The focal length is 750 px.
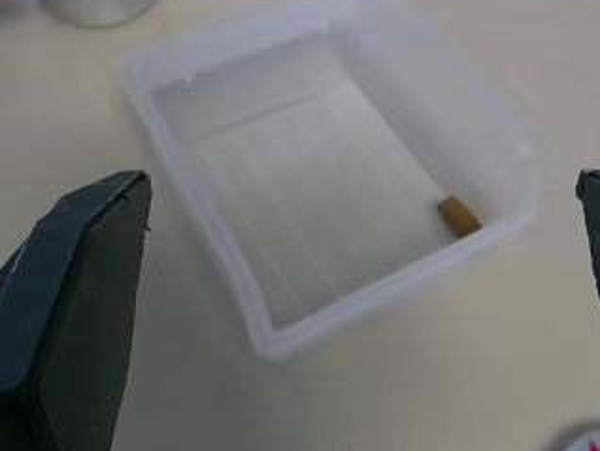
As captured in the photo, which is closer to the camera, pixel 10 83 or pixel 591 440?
pixel 591 440

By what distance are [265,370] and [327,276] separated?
0.04m

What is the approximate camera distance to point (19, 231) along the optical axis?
251mm

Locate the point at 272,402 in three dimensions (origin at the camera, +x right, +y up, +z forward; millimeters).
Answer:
(-8, -50, 220)

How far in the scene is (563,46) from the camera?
1.024 ft

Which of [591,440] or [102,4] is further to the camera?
[102,4]

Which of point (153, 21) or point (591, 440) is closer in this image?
point (591, 440)

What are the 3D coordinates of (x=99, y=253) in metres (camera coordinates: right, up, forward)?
(-0.027, -0.004, 0.101)

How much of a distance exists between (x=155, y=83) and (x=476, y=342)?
0.15m

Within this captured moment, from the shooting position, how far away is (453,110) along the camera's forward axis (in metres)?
0.28

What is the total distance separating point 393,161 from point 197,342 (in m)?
0.10

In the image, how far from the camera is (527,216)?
259mm

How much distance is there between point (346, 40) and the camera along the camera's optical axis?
0.30 m

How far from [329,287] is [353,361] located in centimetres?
2.5

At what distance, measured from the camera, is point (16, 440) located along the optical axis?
8.2 cm

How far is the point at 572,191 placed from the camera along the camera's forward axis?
0.877 ft

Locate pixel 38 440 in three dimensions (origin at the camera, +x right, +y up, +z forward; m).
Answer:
(-0.028, -0.023, 0.083)

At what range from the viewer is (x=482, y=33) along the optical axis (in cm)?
31.5

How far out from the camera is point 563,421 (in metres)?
0.22

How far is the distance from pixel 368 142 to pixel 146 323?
0.340ft

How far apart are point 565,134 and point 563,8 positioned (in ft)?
0.26
